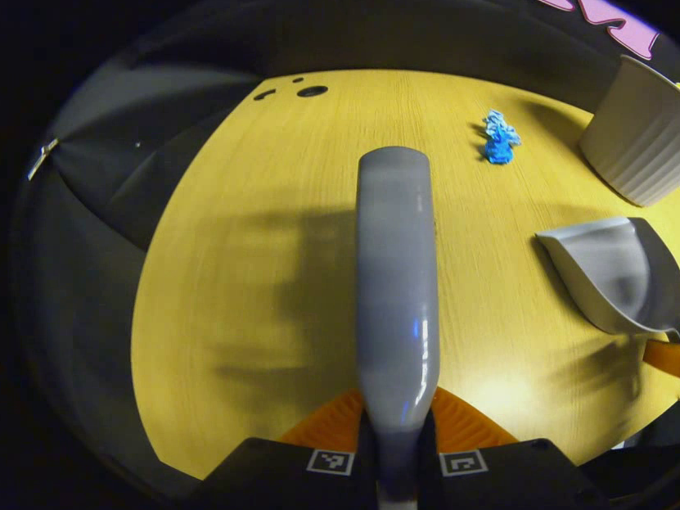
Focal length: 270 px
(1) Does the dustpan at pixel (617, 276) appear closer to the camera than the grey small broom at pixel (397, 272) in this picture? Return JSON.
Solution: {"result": false}
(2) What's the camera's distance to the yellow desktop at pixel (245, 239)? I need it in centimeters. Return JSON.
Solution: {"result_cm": 23.5}
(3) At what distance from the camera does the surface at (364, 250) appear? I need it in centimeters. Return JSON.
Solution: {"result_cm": 10.7}
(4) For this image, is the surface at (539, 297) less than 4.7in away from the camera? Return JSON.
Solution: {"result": false}
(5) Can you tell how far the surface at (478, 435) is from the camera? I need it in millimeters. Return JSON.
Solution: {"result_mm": 64}
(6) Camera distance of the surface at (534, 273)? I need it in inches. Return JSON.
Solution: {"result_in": 7.3}
